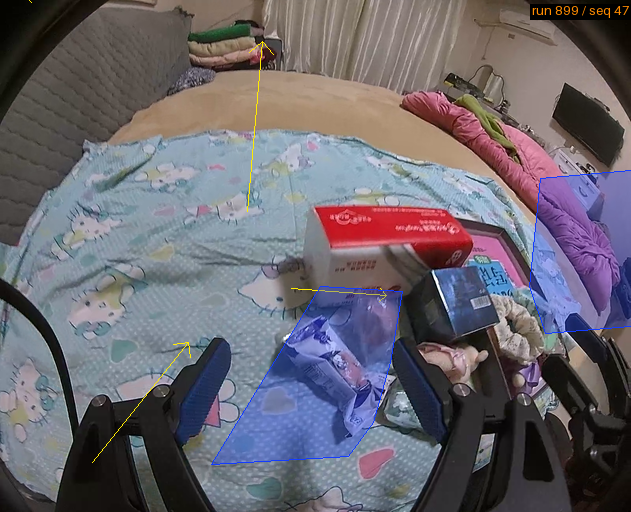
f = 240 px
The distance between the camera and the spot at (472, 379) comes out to 22.4 cm.
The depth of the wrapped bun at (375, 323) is 20.4 cm.
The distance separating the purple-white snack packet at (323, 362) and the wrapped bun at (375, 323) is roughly 5.6 cm.
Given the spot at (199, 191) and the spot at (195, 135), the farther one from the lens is the spot at (195, 135).
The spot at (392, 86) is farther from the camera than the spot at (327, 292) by 191.4 cm.
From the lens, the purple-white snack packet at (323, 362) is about 19.0 cm away.
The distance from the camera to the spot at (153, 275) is 23.0 cm.
